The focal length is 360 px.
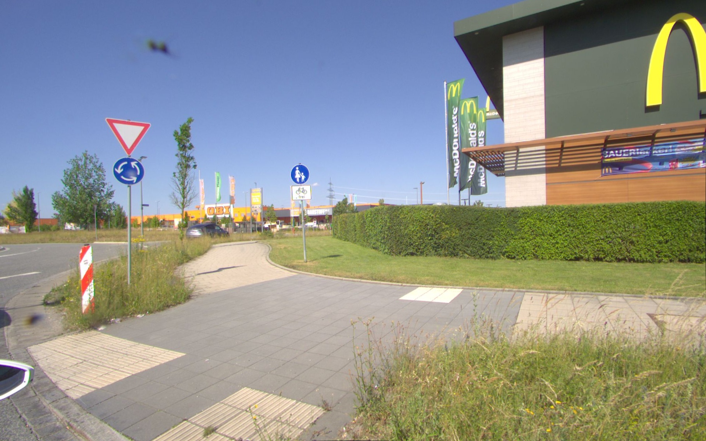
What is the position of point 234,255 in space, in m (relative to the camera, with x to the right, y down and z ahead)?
(-4.73, 1.09, 14.35)

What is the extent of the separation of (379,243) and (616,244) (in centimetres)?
736

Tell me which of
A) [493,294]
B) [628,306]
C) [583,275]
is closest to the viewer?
[628,306]

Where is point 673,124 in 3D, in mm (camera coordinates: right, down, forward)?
(11435, -3531, 12905)

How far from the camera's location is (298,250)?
15.4m

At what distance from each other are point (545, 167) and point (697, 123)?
4659 millimetres

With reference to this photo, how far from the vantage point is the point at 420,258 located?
11.2m

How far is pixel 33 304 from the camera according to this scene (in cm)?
660

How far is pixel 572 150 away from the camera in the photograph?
14.5 metres

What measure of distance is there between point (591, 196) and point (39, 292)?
57.1 feet

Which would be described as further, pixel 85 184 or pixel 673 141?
pixel 85 184

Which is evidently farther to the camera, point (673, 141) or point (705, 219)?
point (673, 141)

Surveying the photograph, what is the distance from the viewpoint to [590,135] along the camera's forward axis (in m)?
13.3

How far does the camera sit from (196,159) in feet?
60.3

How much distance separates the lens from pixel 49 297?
7.16 meters

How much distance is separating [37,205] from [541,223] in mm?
63479

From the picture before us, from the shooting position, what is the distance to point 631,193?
13527 mm

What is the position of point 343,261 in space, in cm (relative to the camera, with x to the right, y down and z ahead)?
(-29, 104, 1130)

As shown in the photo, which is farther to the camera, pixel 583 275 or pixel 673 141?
pixel 673 141

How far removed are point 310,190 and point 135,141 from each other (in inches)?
184

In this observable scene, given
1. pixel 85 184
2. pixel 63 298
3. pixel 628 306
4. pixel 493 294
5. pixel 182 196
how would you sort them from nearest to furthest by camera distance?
1. pixel 628 306
2. pixel 493 294
3. pixel 63 298
4. pixel 182 196
5. pixel 85 184

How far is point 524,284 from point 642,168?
10307 mm

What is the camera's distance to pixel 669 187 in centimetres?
1301
